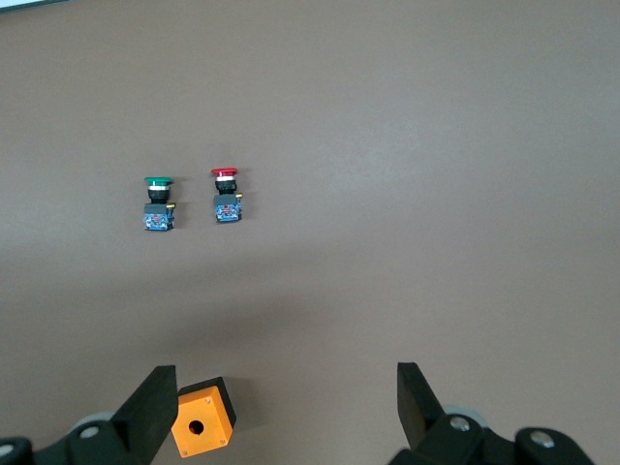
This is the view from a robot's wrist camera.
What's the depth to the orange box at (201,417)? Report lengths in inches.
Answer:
21.0 in
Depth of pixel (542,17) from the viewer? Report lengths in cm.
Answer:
53.9 cm
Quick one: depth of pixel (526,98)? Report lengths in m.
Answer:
0.550 m
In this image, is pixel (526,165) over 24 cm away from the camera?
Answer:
Yes
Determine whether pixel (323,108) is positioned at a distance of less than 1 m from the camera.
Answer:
Yes
